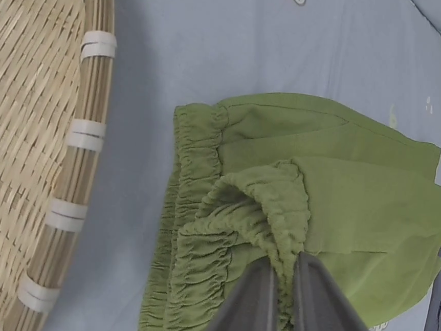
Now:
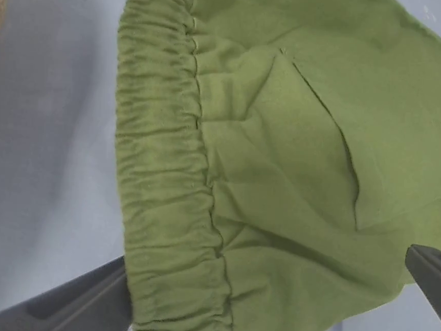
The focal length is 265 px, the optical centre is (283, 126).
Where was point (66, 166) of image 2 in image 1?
[107, 236]
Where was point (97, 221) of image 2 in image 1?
[125, 279]
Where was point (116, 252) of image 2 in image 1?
[134, 300]
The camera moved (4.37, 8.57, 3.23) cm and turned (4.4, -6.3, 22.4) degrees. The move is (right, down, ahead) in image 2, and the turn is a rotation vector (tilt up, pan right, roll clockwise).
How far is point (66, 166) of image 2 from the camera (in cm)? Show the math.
Match in image 1: (107, 236)
Lens distortion: too large to triangulate
Depth ≈ 9.7 cm
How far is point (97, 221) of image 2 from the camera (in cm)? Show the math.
Match in image 1: (125, 279)
Lens distortion: too large to triangulate
Depth ≈ 9.6 cm
